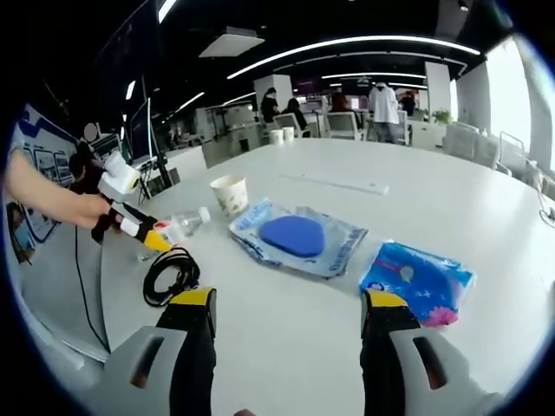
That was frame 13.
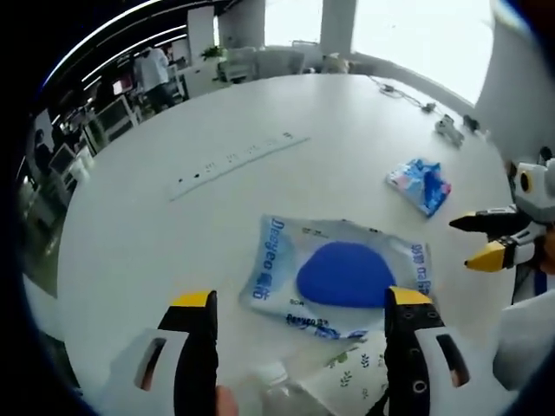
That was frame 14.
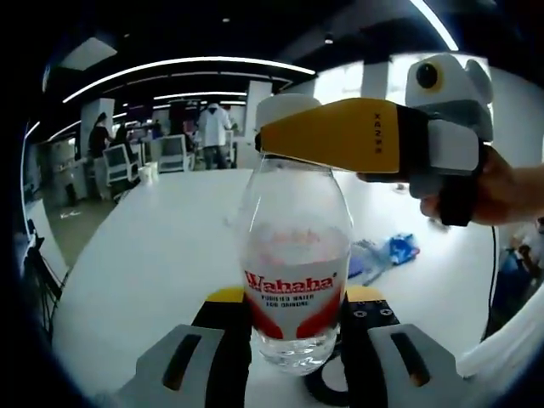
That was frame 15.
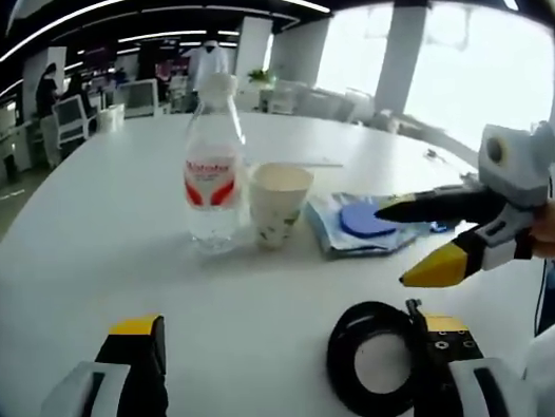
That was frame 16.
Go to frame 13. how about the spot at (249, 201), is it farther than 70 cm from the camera no
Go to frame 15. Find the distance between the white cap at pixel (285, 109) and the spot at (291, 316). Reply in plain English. My estimate is 8.8 cm.
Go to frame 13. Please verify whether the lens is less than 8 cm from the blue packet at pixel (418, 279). no
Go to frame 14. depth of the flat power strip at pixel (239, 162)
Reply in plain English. That's 30.3 cm.
